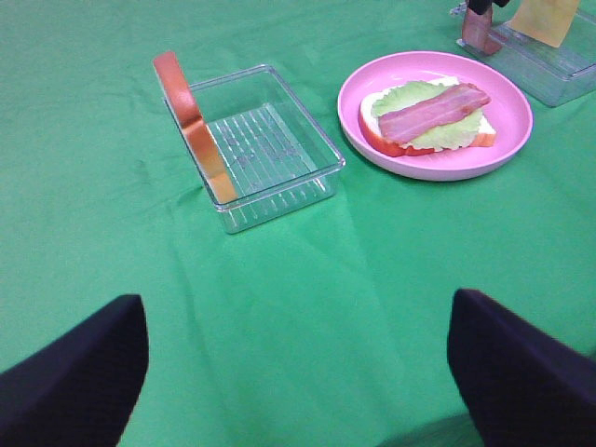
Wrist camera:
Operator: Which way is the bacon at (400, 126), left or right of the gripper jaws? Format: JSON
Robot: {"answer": "right"}
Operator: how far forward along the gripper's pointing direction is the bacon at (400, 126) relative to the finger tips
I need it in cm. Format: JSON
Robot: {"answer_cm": 38.9}
